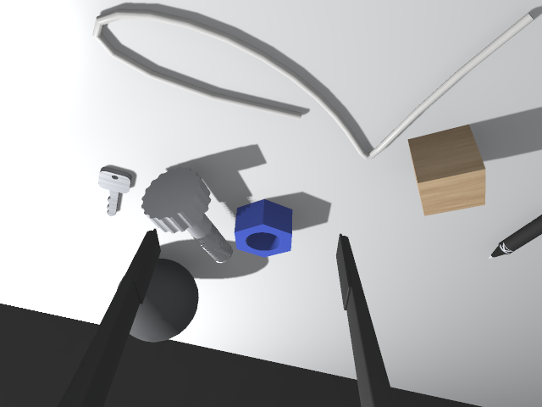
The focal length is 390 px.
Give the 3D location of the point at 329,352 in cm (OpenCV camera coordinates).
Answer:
(8.1, 20.6, 54.4)

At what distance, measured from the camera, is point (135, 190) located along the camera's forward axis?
262 millimetres

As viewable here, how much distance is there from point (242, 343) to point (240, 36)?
44.4 cm

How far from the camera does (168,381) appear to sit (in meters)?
0.569

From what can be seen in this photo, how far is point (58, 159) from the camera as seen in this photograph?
0.240 metres

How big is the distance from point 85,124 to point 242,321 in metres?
0.311

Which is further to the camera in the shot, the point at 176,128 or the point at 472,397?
the point at 472,397

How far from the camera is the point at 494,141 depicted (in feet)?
0.700

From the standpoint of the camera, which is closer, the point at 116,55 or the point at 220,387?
the point at 116,55

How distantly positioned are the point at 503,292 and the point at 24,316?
0.561m

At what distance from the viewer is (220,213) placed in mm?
280

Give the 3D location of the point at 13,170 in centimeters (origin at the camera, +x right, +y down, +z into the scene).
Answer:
(-16.4, -2.1, 25.0)

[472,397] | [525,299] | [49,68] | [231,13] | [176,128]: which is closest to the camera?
[231,13]

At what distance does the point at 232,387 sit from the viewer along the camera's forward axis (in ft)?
2.026

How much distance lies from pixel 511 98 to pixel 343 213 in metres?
0.121

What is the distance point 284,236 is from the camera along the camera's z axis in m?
0.263

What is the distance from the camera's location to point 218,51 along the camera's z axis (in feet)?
0.578
